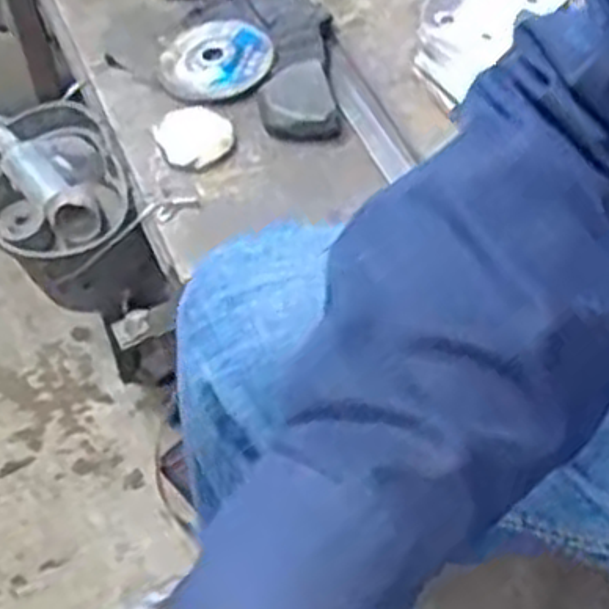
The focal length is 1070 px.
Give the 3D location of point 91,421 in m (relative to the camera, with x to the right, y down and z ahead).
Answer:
(-0.273, 0.150, 1.365)

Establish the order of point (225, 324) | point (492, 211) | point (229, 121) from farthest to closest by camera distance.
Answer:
point (229, 121)
point (225, 324)
point (492, 211)

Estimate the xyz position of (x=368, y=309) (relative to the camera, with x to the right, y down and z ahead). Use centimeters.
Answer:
(2.1, 0.2, 35.5)

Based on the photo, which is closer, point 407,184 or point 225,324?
point 407,184

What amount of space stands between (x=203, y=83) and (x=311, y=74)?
80mm

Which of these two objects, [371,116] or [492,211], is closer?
[492,211]

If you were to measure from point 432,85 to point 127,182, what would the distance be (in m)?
0.226

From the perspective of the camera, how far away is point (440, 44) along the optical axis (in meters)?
0.774

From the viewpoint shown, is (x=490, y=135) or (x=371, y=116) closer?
(x=490, y=135)

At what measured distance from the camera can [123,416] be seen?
1367mm

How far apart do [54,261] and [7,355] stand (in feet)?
2.504

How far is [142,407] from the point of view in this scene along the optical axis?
1340 mm

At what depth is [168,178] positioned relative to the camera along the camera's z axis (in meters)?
0.718

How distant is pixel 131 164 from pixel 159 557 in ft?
2.114

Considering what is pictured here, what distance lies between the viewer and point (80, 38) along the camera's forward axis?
32.48 inches

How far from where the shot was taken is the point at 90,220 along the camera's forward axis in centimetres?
73.3

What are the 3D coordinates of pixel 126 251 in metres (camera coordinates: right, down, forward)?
(-0.126, -0.037, 0.756)

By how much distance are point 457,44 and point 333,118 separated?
0.124 m

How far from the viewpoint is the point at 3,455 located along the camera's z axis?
133.9cm

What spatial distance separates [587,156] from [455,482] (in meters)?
0.119

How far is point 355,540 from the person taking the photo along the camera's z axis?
0.324 meters

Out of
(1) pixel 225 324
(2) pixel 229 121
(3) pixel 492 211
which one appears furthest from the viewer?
(2) pixel 229 121

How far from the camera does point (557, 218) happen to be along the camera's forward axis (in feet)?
1.199
